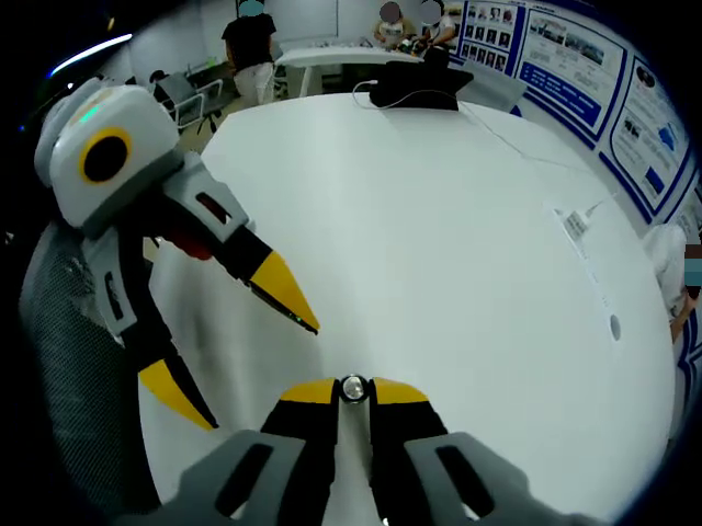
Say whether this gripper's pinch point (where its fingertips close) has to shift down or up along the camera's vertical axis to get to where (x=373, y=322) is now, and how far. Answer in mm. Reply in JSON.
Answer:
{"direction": "up", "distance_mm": 21}

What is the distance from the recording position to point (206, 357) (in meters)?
0.155

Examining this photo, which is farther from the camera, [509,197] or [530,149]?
[530,149]

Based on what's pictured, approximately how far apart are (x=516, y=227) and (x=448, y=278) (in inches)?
5.43

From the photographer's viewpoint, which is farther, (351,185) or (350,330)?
(351,185)

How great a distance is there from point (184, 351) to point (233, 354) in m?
0.053

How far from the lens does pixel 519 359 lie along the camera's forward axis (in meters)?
0.156

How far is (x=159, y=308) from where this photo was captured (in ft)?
0.568

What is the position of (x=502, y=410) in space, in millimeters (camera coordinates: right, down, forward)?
(121, 115, 135)

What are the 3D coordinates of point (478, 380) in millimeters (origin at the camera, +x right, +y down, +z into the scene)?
(99, 88, 150)

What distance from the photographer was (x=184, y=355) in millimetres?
153

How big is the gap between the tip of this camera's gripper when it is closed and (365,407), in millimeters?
39

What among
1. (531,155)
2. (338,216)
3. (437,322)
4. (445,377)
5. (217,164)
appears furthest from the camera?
(531,155)

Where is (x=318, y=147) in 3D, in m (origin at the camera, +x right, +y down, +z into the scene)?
(-0.054, -0.184, 0.308)

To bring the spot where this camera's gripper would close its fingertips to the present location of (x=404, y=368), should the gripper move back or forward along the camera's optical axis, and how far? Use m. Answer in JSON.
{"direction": "forward", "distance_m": 0.032}

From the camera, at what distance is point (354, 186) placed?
257 millimetres

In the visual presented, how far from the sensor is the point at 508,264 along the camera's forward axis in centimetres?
20.6

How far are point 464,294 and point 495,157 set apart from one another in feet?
0.999

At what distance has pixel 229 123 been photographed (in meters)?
0.393

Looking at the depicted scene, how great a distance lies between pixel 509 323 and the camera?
0.174 meters

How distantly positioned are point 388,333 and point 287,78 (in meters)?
2.676

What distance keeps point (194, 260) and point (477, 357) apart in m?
0.285

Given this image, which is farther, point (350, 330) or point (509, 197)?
point (509, 197)

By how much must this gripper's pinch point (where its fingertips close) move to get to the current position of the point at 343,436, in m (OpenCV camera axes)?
(-0.012, 0.055, 0.006)

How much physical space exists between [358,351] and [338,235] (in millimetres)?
111

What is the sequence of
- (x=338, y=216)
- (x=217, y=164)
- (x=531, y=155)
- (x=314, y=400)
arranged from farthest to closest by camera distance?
(x=531, y=155)
(x=217, y=164)
(x=338, y=216)
(x=314, y=400)

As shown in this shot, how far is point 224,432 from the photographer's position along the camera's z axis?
0.408 feet
